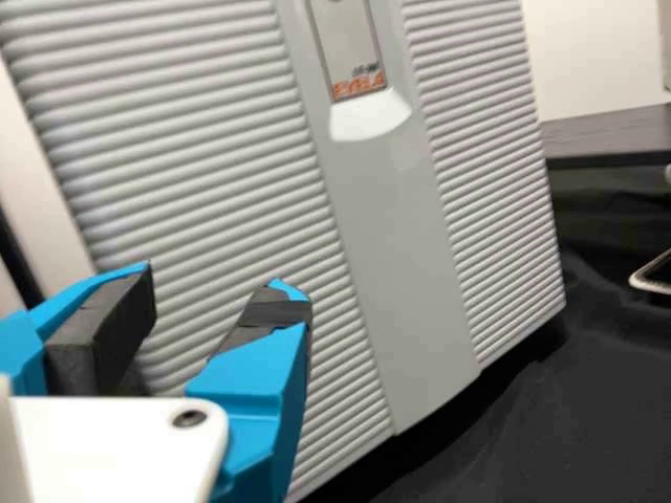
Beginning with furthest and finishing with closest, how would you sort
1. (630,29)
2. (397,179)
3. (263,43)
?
(630,29), (397,179), (263,43)

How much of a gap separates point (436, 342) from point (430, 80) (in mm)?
172

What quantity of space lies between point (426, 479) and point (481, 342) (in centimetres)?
10.2

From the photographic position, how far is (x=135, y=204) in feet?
0.720

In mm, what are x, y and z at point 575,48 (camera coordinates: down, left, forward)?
(-299, -363, 707)

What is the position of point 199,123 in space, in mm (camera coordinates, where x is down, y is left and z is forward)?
(-61, 64, 229)

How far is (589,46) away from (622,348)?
19.74 inches

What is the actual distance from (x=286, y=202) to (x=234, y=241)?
0.036 m

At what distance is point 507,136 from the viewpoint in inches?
13.45

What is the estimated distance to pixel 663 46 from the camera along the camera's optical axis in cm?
56.8

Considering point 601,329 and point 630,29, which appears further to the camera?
point 630,29

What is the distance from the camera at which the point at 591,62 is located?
0.694m

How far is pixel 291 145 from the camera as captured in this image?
0.833ft

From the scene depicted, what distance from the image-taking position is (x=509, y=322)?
1.180ft

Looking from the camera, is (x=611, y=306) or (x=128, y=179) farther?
(x=611, y=306)

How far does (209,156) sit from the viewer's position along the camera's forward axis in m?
0.233

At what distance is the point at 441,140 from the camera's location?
1.014 ft

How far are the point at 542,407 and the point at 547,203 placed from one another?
0.156 metres

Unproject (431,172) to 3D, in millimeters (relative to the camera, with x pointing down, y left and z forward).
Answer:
(-49, -64, 303)

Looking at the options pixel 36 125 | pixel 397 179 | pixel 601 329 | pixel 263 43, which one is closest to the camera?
pixel 36 125

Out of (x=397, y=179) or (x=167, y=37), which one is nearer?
(x=167, y=37)

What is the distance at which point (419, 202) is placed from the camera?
0.986 feet

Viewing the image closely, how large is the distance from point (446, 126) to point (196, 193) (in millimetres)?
170
